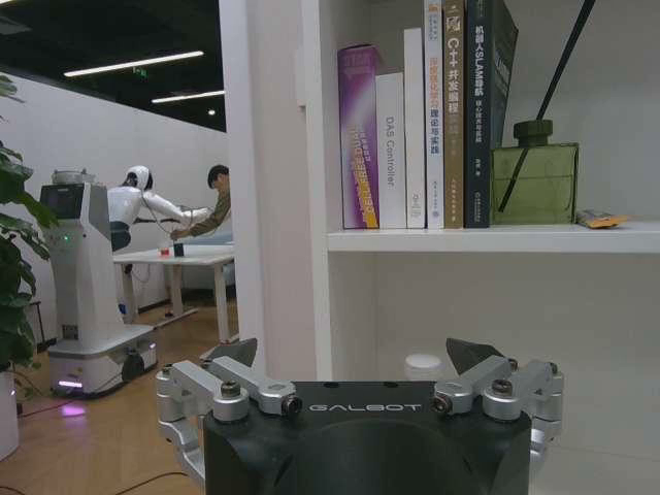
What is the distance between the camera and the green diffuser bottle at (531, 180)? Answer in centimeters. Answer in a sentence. The z-distance from the camera to the green diffuser bottle at (531, 180) is 45.8cm.
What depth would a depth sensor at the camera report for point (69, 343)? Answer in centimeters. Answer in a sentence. The z-distance from the camera to point (69, 343) is 241.1cm.
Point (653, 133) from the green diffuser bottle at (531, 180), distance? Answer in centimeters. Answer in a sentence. A string stretched from point (653, 133) to the green diffuser bottle at (531, 180) would measure 21.4cm.
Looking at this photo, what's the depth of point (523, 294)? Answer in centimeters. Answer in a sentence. Measured from the camera, point (523, 294) is 59.7cm away.
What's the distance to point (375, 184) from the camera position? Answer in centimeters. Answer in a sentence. The range from the camera to point (375, 184) is 46.1cm.
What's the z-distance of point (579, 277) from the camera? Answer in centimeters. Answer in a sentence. The camera's distance to point (579, 277) comes out to 57.1cm.
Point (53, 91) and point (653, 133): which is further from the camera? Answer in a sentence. Between point (653, 133) and point (53, 91), the one that lies farther from the camera is point (53, 91).
